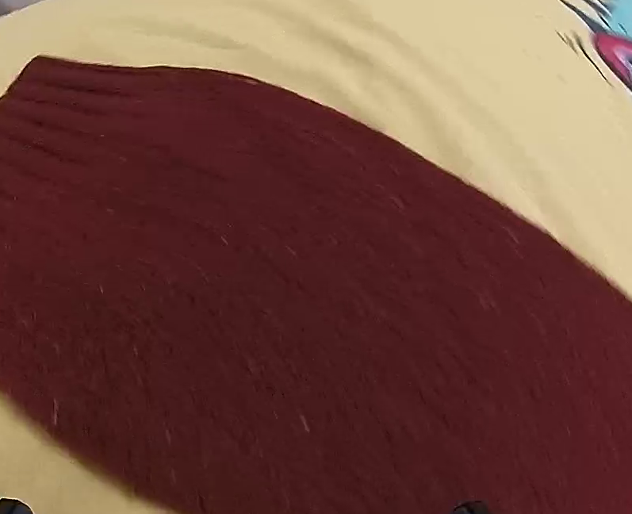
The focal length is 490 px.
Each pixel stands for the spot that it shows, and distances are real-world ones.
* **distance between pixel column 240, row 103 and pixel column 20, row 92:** 107 millimetres
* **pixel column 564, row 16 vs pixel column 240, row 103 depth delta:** 220 millimetres
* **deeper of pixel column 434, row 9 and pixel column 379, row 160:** pixel column 434, row 9
